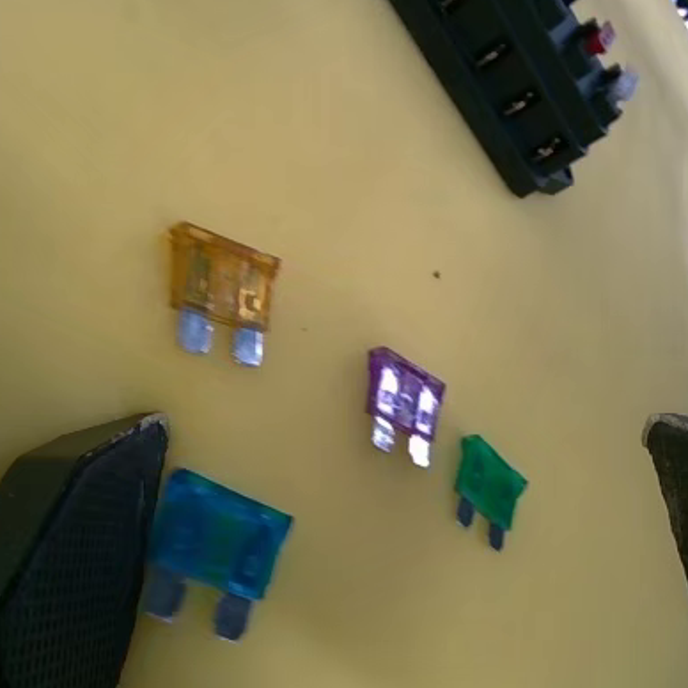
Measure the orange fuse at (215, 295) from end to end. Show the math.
Physical size: about 1.8 cm
Edges: (206, 351), (226, 238)
Apparent size = sqrt((226 - 206)^2 + (351 - 238)^2) = 115 px
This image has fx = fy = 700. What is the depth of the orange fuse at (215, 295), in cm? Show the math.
Depth = focal length * physical size / apparent size = 700 * 1.8 / 115 = 11.0 cm
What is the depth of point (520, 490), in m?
0.153
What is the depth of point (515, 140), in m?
0.195
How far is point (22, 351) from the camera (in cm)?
8.6
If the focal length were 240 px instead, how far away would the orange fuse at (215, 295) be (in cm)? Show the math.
Depth = focal length * physical size / apparent size = 240 * 1.8 / 115 = 3.8 cm
